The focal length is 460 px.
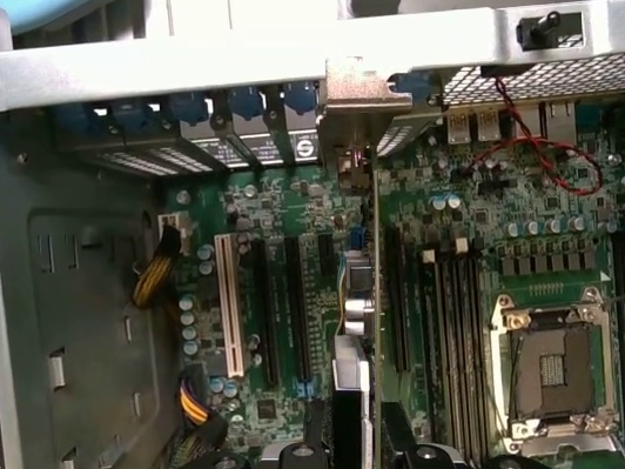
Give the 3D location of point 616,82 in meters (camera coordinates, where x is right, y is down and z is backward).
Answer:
(0.155, -0.078, -0.233)

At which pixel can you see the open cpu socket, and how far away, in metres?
(548, 363), 0.287 metres

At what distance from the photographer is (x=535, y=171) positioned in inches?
11.28

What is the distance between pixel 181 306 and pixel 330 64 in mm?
202

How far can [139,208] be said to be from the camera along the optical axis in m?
0.262

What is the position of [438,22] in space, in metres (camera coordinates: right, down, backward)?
(0.037, -0.062, -0.135)

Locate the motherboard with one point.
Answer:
(470,212)

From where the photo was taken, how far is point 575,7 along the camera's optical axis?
13.7 centimetres

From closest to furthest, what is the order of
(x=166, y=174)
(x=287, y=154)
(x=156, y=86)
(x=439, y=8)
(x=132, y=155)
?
(x=156, y=86)
(x=132, y=155)
(x=287, y=154)
(x=166, y=174)
(x=439, y=8)

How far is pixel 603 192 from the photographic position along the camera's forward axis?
0.287 metres

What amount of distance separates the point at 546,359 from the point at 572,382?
0.074 ft

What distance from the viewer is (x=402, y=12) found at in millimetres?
299

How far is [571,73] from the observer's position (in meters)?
0.208

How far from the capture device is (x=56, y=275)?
173 mm

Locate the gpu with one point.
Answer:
(354,363)

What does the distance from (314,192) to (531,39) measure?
166mm

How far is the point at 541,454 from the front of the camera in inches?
11.19

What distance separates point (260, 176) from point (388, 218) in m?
0.083

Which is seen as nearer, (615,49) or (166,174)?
(615,49)

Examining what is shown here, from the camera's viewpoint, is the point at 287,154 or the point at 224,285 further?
the point at 224,285
